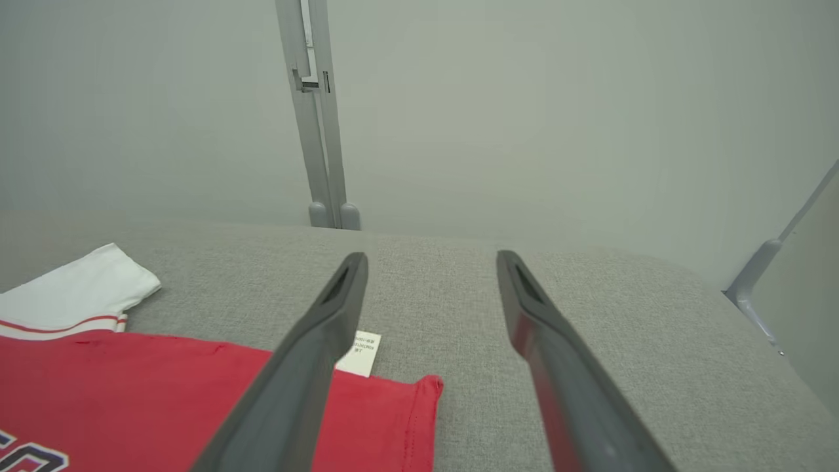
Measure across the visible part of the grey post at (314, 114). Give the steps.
Physical span: about 8.3 cm
Endpoints: (295, 118), (337, 111)
Span in pixels = sqrt((337 - 295)^2 + (118 - 111)^2) = 43 px
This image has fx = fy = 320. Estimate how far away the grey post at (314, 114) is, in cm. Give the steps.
Distance = focal length * physical span / span in pixels = 320 * 8.3 / 43 = 61.8 cm
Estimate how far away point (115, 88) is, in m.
0.597
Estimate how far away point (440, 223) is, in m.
0.715
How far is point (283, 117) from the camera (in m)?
0.610
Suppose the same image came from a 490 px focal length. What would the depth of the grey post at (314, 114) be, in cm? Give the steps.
Distance = focal length * physical span / span in pixels = 490 * 8.3 / 43 = 94.6 cm
